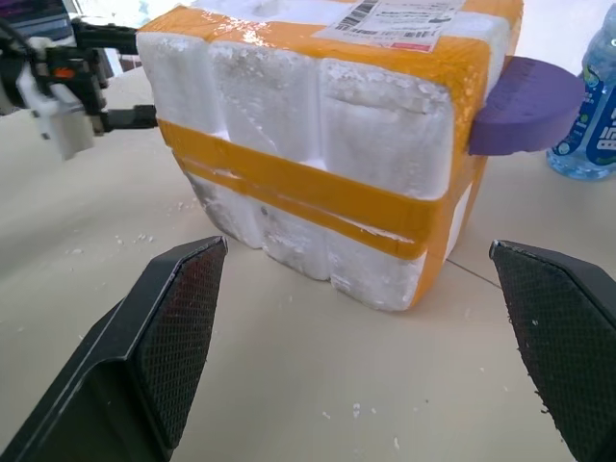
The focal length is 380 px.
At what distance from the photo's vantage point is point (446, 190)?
20.8 cm

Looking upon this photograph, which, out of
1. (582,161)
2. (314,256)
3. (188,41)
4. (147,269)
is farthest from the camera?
(582,161)

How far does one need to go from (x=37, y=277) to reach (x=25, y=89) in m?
0.197

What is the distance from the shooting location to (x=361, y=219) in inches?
9.88

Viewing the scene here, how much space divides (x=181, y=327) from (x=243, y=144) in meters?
0.214

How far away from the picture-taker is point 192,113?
0.916 feet

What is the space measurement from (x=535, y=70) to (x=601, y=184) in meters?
0.269

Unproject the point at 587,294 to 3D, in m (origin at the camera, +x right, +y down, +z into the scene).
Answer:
(0.051, 0.011, 0.067)

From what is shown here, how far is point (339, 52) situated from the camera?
18.9 cm

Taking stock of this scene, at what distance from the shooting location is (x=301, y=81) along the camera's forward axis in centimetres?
20.4

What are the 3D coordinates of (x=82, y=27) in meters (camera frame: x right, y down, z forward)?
(-0.177, -0.162, 0.300)

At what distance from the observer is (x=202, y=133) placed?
0.955 feet

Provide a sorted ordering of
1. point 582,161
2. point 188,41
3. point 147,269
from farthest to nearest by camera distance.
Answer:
1. point 582,161
2. point 188,41
3. point 147,269

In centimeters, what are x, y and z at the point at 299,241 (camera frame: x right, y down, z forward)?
(-0.3, 0.9, 31.7)

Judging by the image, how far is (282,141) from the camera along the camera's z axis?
243 mm

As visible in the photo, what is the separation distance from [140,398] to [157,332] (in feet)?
0.035

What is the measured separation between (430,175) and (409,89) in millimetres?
46

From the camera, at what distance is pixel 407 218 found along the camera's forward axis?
0.742 ft

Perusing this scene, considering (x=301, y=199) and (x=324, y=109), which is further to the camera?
(x=301, y=199)

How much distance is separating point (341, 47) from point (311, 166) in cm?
7.4

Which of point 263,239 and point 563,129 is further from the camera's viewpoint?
point 263,239

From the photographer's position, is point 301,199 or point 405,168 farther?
point 301,199

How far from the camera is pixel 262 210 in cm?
32.0
